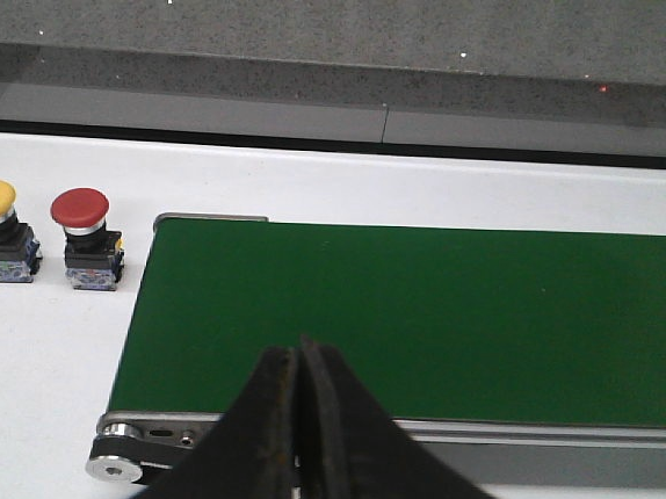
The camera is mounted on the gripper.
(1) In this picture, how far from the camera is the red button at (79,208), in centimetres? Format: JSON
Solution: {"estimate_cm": 39.8}
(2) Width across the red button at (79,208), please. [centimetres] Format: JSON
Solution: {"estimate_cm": 3.8}
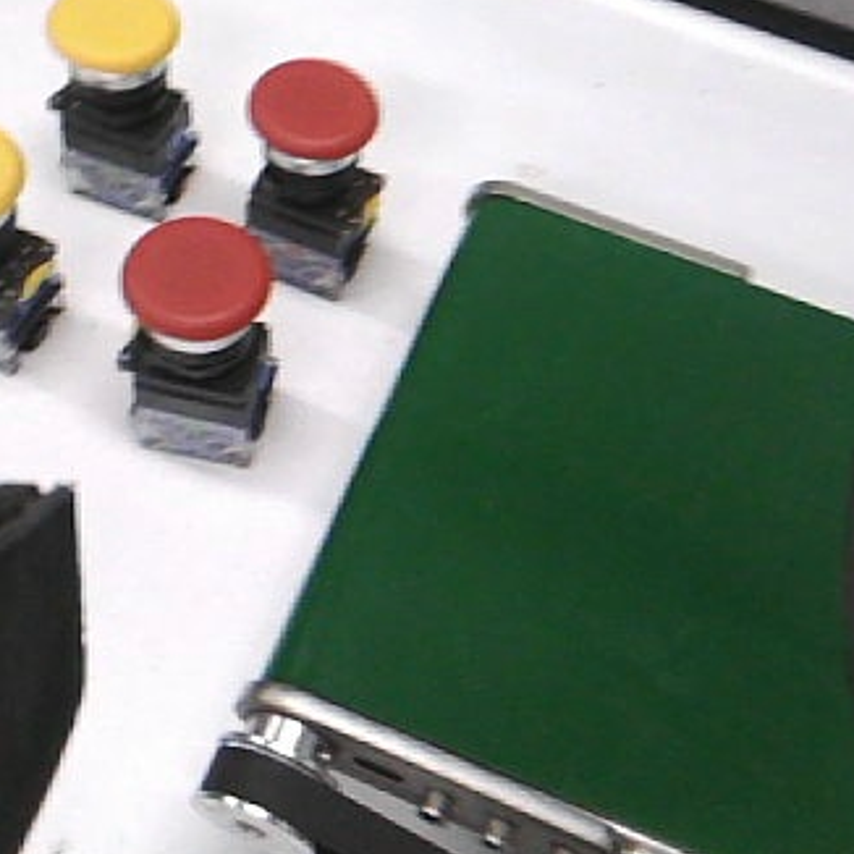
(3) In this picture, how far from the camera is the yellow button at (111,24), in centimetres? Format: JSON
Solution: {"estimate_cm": 38.1}
